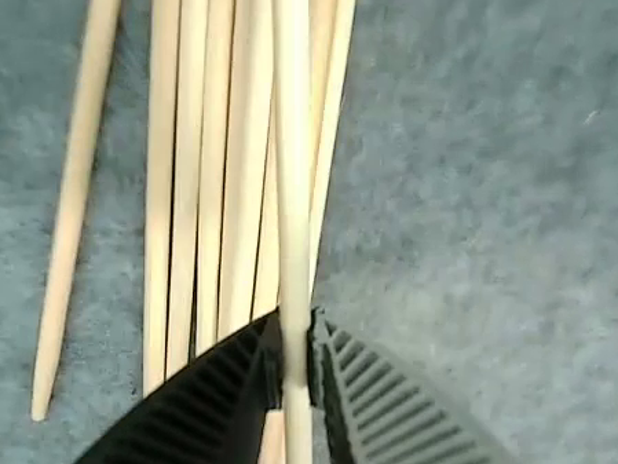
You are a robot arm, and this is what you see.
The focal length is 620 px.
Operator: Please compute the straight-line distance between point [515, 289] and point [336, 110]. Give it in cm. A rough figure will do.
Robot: 7cm
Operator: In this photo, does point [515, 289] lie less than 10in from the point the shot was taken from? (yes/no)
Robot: yes
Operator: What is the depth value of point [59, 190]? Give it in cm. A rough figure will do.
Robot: 15cm
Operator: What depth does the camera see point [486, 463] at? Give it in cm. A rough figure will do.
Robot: 8cm
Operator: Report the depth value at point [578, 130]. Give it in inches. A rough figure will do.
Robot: 5in
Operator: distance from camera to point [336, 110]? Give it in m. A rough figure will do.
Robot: 0.14m
